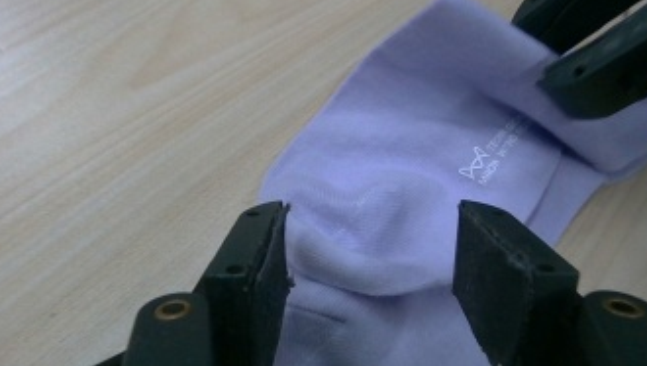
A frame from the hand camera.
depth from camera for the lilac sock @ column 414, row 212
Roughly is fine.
13 centimetres
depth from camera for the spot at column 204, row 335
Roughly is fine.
6 centimetres
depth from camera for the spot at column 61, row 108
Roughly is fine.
16 centimetres
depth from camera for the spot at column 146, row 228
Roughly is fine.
14 centimetres
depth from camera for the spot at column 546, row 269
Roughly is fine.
7 centimetres
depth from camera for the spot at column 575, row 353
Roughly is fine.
6 centimetres
